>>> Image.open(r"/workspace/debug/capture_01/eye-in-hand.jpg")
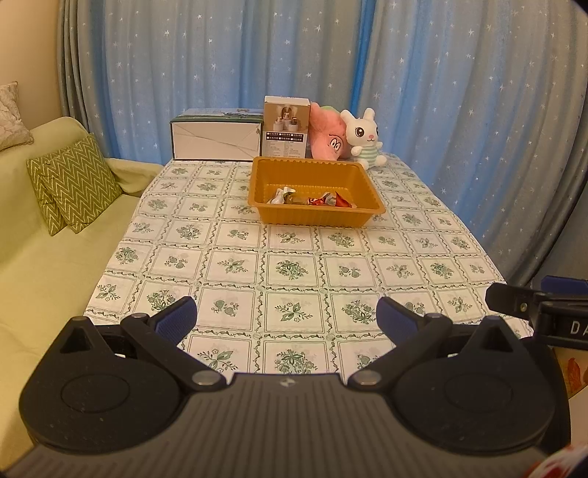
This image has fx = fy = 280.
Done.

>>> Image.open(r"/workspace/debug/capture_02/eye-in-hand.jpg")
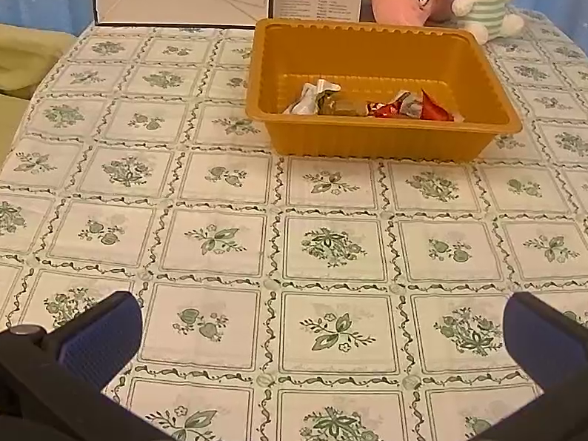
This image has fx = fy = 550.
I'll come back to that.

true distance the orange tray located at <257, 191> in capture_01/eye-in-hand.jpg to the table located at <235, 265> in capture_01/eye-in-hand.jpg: 0.177 meters
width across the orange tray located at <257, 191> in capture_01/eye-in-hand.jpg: 0.275 meters
